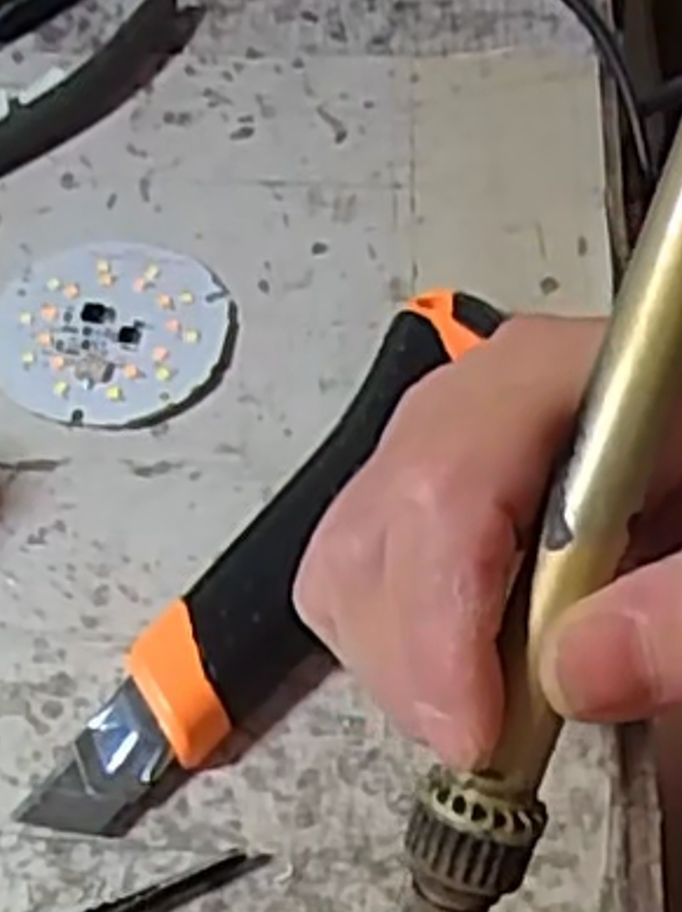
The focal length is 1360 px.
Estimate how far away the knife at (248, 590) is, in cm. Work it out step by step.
Edge pixels: (498, 310), (73, 836)
Actual span parallel to the image plane ≈ 15.1 cm
Span in the image = √((498 − 73)² + (836 − 310)²) = 676 px
Distance from the camera = focal length × actual span ÷ span in the image = 1360 × 15.1 ÷ 676 = 30.4 cm
